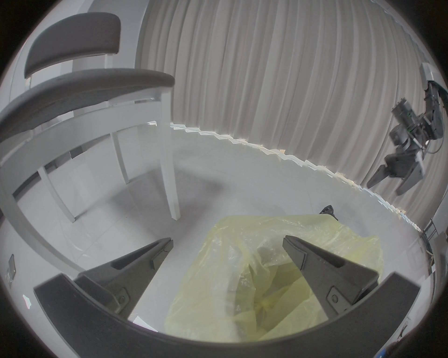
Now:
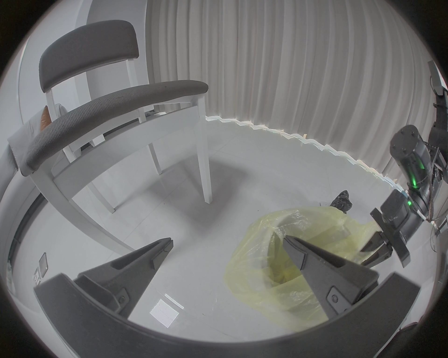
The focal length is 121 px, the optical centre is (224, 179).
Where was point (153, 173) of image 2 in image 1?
[119, 181]
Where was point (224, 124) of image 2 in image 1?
[203, 137]
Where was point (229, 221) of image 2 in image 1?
[198, 240]
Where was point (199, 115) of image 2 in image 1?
[162, 113]
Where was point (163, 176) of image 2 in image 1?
[130, 186]
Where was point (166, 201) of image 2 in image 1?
[128, 215]
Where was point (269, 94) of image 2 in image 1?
[250, 108]
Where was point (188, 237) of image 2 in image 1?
hidden
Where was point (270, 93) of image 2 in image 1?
[251, 107]
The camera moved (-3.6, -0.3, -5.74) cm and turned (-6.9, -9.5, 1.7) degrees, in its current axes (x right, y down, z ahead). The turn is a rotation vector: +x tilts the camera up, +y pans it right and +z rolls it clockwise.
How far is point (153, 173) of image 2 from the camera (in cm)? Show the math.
Same point in image 1: (119, 181)
Lens distortion: too large to triangulate
Estimated depth ≈ 66.8 cm
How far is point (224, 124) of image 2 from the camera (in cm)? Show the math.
Same point in image 1: (203, 137)
Lens distortion: small
With the camera's turn undone = (203, 137) rotated by (6.9, 9.5, -1.7) degrees = (221, 121)
Shift in x = 221 - 224 = -3 px, too small to triangulate
Estimated depth ≈ 130.9 cm
